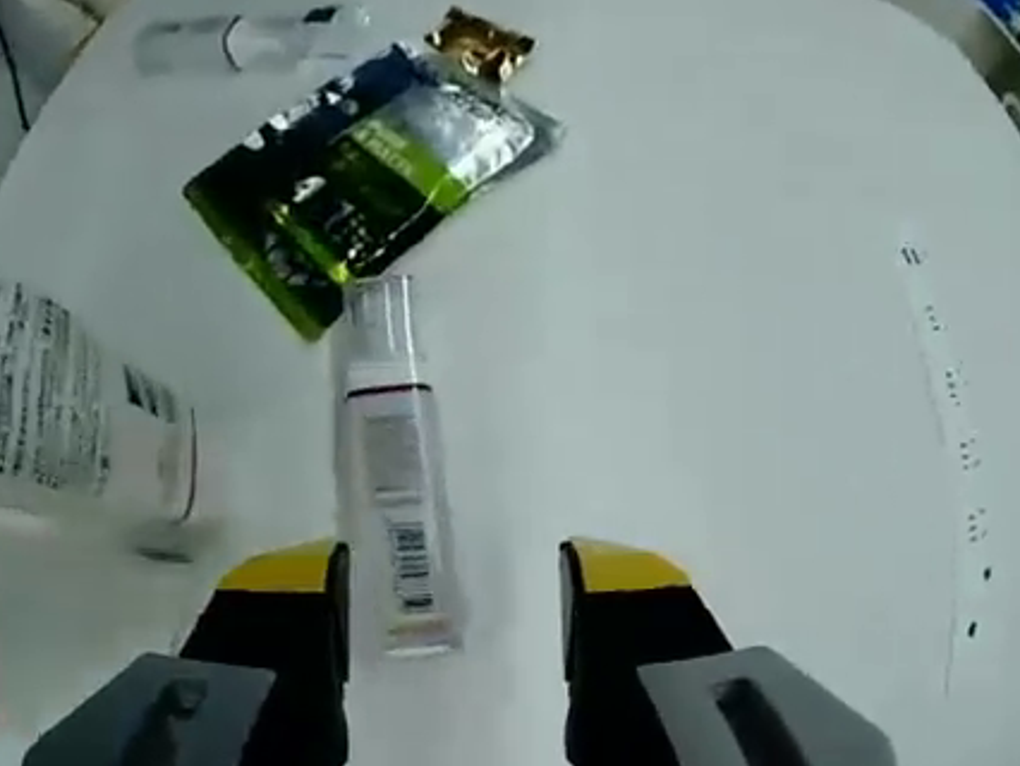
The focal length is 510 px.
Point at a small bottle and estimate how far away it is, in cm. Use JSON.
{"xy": [405, 594], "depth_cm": 12.8}
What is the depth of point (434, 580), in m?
0.130
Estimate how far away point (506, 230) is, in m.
0.216
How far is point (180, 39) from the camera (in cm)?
24.8
